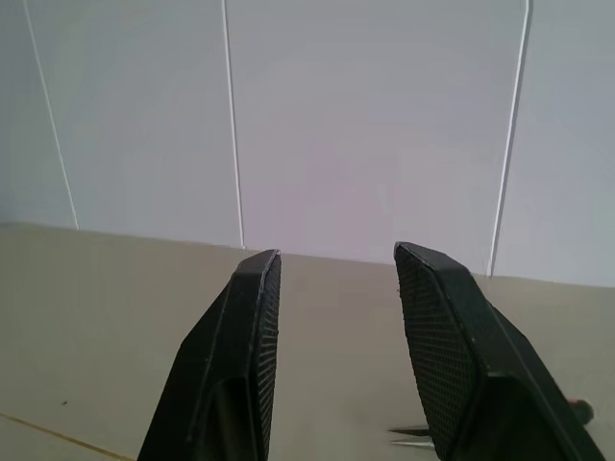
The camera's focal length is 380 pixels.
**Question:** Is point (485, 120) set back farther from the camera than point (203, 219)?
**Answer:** no

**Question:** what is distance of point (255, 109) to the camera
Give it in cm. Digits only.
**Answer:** 54.2

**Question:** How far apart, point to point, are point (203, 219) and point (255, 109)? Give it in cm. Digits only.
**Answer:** 20.3

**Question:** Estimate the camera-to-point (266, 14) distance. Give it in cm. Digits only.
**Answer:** 49.6

